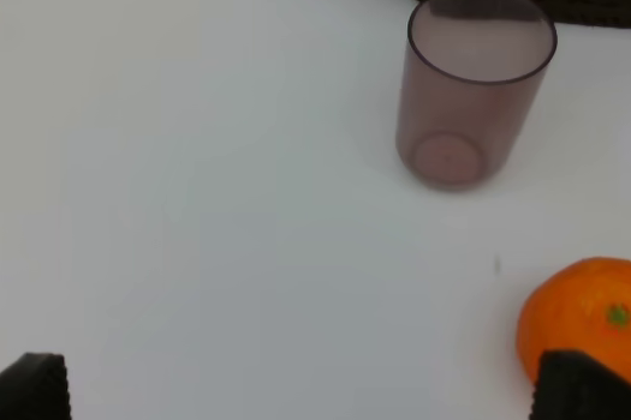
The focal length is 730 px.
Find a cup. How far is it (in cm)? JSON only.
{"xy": [475, 85], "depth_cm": 33.6}
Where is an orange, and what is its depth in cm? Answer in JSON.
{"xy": [593, 318], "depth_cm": 31.7}
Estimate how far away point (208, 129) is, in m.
0.439
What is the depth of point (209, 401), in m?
0.351
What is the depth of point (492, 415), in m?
0.349
